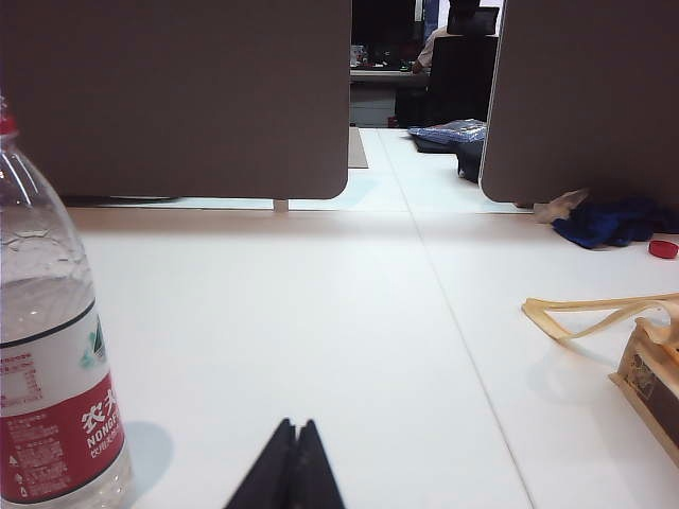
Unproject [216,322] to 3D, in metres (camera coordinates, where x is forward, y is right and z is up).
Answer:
(0.452, -0.121, -0.066)

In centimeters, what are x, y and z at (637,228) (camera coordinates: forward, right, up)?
(65.5, 39.4, 3.3)

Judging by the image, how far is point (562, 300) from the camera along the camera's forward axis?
507mm

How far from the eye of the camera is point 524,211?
30.03 inches

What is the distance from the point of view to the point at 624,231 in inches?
25.63

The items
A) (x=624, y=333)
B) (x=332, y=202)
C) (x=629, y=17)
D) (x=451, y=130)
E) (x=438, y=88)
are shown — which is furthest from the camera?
(x=438, y=88)

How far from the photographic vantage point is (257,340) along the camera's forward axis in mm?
427

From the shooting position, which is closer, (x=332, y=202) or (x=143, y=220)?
(x=143, y=220)

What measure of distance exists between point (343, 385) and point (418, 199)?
0.488 metres

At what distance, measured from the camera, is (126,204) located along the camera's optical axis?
75.0 cm

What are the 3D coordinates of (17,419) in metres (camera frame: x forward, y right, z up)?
(0.217, -0.148, -0.075)

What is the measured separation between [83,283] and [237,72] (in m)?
0.487

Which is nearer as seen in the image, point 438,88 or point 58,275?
point 58,275

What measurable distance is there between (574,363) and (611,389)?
3.6 centimetres

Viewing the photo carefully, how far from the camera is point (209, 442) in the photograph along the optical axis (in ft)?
1.052

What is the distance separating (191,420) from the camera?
339 millimetres

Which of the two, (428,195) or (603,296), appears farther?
(428,195)

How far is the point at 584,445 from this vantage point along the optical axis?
32.6cm

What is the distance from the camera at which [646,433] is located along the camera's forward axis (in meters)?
0.338

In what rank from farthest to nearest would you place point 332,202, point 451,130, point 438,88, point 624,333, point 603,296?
point 438,88 > point 451,130 > point 332,202 > point 603,296 > point 624,333

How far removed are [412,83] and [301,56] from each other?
2.898m

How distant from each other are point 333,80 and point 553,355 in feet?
1.437

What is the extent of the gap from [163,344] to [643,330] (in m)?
0.382
